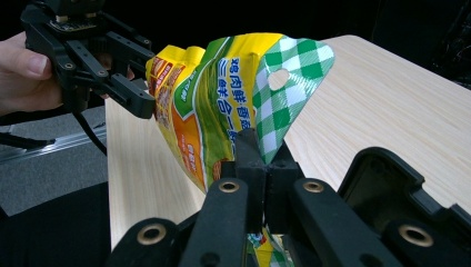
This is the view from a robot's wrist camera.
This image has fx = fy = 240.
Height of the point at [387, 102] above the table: 0.000 m
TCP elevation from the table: 0.168 m
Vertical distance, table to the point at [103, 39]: 0.162 m
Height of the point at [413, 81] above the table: 0.000 m
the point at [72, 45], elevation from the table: 0.171 m
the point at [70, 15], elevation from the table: 0.185 m
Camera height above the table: 0.251 m
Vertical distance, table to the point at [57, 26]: 0.183 m
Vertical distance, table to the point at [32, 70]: 0.161 m
